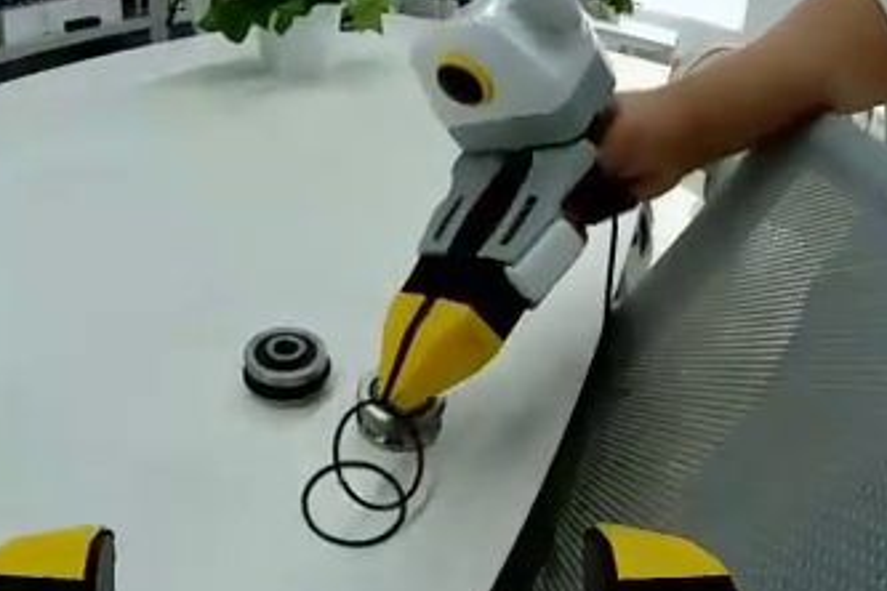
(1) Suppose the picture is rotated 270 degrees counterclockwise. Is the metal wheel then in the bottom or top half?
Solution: top
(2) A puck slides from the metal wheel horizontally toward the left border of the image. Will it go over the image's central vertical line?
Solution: no
